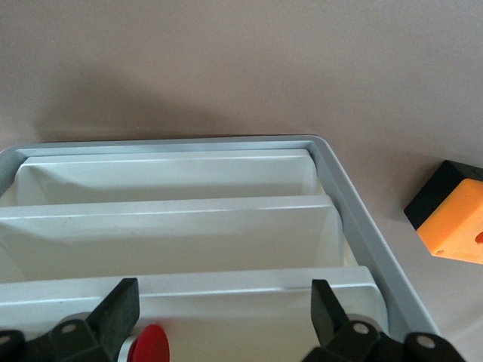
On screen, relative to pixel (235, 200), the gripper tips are lower.
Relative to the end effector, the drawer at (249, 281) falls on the right.
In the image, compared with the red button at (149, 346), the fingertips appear higher.
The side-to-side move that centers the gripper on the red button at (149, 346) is 0.04 metres left.
